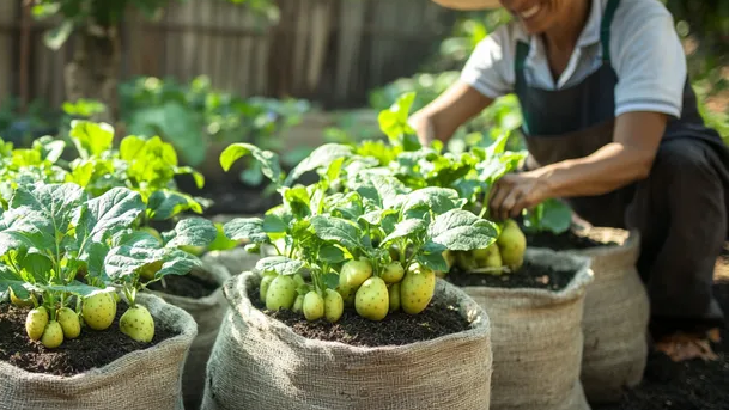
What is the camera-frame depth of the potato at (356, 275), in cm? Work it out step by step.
Edges: (353, 259), (353, 292)
True size parallel to the image plane ≈ 7.7 cm
Size in the image = 292 - 259 = 33 px
Focal length ≈ 950 px
Distance = focal length * true size / size in the image = 950 * 7.7 / 33 = 221.7 cm
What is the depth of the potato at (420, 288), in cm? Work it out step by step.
Edges: (416, 263), (416, 314)
True size parallel to the image plane ≈ 12.0 cm
Size in the image = 314 - 263 = 51 px
Distance = focal length * true size / size in the image = 950 * 12.0 / 51 = 223.5 cm
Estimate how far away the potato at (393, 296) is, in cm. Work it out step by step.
Edges: (392, 283), (395, 311)
True size parallel to the image plane ≈ 6.8 cm
Size in the image = sqrt((395 - 392)^2 + (311 - 283)^2) = 28 px
Distance = focal length * true size / size in the image = 950 * 6.8 / 28 = 230.7 cm
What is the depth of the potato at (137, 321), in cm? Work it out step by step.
Edges: (138, 304), (138, 342)
True size parallel to the image plane ≈ 8.7 cm
Size in the image = 342 - 304 = 38 px
Distance = focal length * true size / size in the image = 950 * 8.7 / 38 = 217.5 cm
